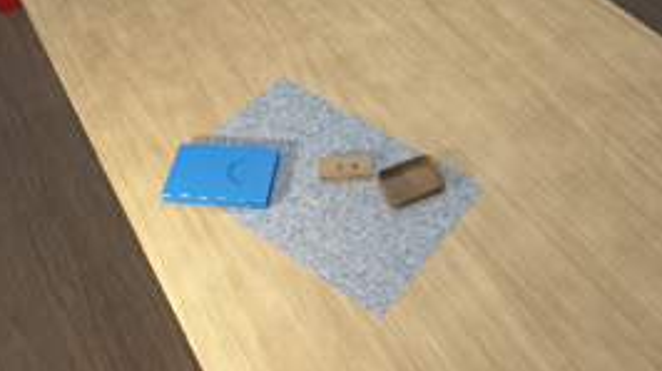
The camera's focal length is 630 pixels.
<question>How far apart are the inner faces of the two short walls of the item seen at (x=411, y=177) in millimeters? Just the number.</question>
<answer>94</answer>
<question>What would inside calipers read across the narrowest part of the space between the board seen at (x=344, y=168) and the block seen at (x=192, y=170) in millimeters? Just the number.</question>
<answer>66</answer>
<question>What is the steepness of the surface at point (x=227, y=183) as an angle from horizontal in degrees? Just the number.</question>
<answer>5</answer>
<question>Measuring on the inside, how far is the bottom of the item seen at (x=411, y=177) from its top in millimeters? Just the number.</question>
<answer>20</answer>
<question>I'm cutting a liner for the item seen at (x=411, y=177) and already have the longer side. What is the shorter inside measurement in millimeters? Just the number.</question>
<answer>67</answer>
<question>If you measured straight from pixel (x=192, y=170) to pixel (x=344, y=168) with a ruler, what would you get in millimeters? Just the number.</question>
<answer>247</answer>
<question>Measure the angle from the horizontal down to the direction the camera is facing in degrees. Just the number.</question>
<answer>53</answer>
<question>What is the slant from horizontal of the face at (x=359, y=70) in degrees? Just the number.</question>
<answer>0</answer>
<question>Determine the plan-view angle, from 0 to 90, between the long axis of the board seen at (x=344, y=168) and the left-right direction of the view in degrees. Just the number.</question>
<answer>2</answer>
